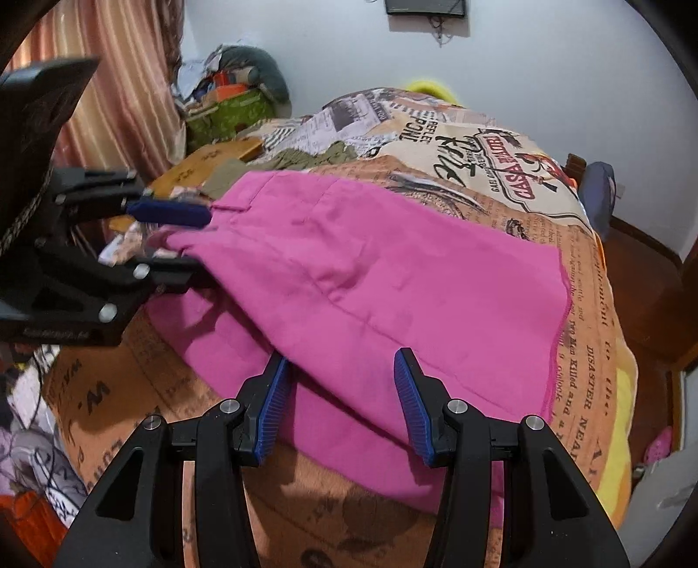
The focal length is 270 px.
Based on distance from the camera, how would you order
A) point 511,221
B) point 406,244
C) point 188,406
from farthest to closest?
point 511,221 → point 406,244 → point 188,406

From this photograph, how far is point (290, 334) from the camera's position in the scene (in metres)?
0.119

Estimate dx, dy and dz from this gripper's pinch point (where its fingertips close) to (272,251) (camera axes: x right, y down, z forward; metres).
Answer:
(-0.042, -0.060, 0.027)

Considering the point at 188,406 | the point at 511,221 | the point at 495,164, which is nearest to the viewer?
the point at 188,406

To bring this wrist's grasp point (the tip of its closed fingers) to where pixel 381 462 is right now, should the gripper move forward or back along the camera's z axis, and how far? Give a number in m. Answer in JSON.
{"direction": "back", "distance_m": 0.031}

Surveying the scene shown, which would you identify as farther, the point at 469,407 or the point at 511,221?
the point at 511,221

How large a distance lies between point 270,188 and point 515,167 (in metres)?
0.415

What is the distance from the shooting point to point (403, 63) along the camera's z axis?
1037 mm

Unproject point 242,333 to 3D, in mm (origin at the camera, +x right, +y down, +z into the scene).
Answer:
(-53, 24, 138)

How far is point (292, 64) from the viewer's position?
49.29 inches

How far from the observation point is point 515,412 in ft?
0.419

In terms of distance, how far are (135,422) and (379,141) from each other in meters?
0.633

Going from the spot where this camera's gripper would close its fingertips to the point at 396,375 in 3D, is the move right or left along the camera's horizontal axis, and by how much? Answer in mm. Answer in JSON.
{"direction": "right", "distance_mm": 23}

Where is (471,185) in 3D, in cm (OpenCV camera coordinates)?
(19.5, -15.4, 34.7)

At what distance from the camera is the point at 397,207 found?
0.225 metres

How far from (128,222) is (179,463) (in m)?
0.838

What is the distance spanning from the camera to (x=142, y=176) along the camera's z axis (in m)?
1.268

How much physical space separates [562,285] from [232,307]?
0.907 feet

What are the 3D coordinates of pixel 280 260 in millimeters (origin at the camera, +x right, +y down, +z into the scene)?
(-35, -17, 152)

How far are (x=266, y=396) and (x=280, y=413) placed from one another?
1.2 centimetres

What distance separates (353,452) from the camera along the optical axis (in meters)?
0.101

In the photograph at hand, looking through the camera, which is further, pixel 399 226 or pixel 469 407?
pixel 399 226

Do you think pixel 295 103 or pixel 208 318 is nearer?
pixel 208 318

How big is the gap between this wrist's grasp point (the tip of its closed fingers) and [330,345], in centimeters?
1.4

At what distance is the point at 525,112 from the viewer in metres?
0.925

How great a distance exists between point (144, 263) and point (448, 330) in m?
0.178

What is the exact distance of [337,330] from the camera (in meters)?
0.133
